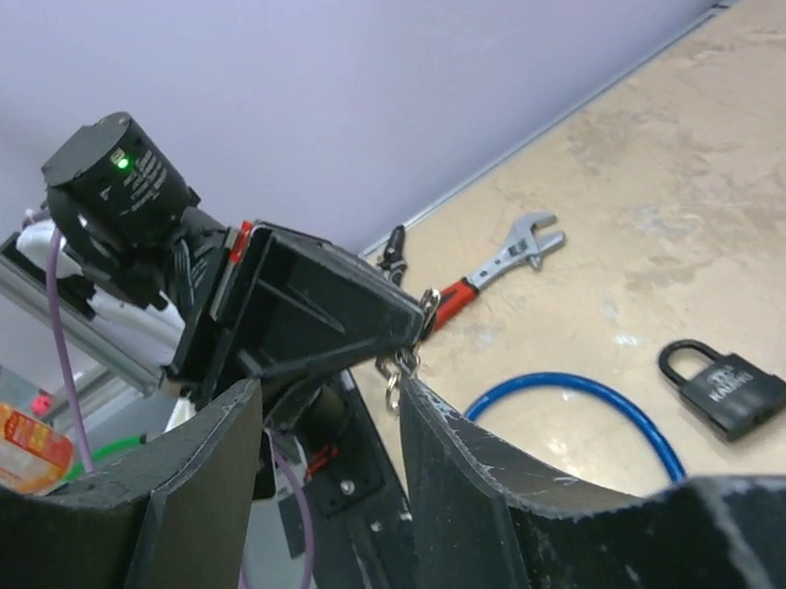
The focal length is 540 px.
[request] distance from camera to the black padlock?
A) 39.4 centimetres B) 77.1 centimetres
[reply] A)
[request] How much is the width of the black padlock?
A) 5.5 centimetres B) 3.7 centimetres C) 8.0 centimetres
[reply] A)
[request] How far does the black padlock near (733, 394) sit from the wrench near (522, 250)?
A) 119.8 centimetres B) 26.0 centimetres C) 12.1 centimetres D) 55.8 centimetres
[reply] B)
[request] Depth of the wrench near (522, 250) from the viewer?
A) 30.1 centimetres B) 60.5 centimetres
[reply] B)
